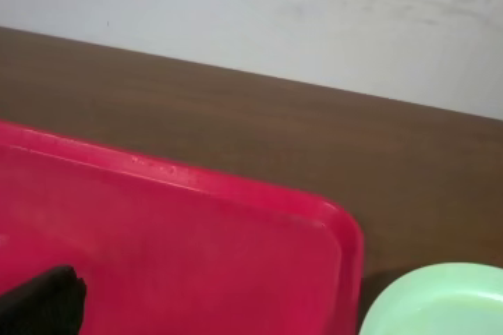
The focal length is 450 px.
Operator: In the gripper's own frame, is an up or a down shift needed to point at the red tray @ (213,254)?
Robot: down
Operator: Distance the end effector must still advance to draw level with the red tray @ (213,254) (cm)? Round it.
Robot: 19
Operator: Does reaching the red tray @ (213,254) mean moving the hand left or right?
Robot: left
